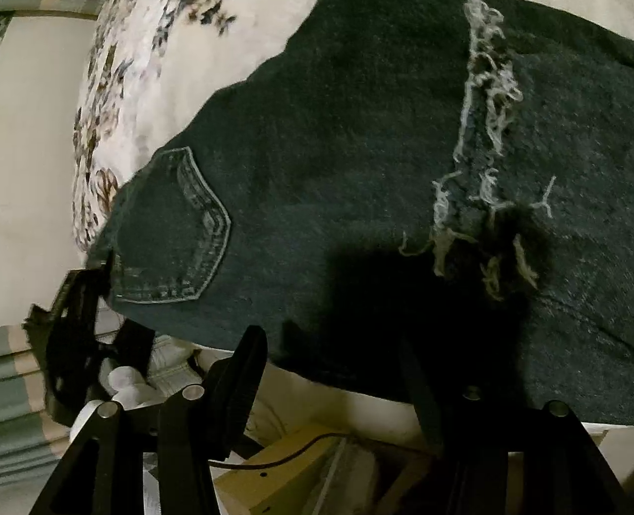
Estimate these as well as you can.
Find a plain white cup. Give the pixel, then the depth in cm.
I don't see any plain white cup in this image.
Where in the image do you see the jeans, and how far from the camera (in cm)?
383,156, 11.0 cm
